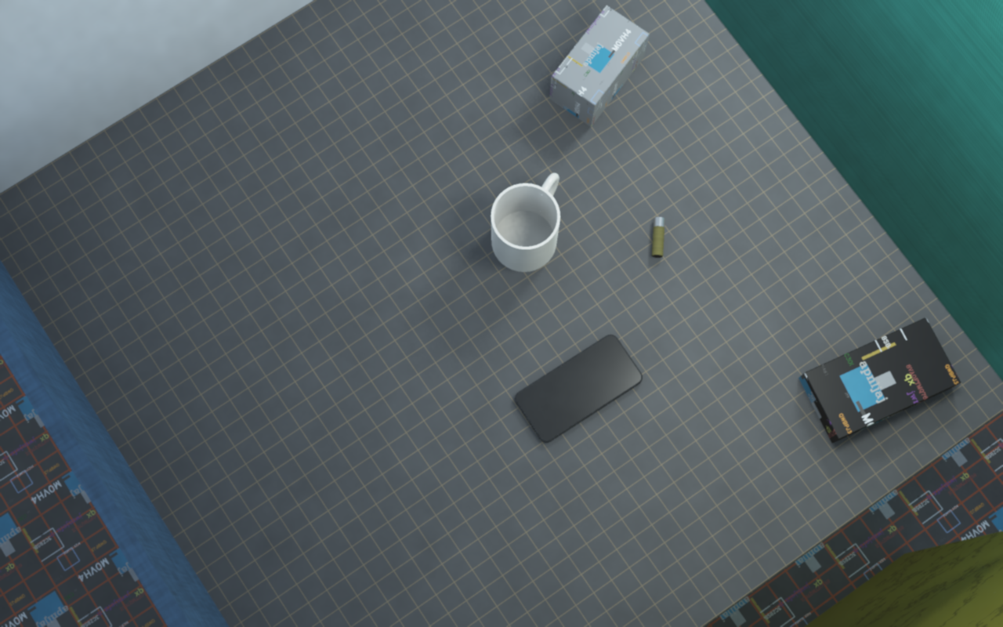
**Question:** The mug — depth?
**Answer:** around 175 cm

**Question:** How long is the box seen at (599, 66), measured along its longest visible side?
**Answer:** around 14 cm

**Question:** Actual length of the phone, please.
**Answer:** around 15 cm

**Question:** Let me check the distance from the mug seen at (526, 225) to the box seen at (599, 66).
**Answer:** around 22 cm

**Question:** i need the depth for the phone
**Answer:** around 169 cm

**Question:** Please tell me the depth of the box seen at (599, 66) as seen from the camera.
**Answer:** around 172 cm

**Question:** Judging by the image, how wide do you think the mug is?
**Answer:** around 9 cm

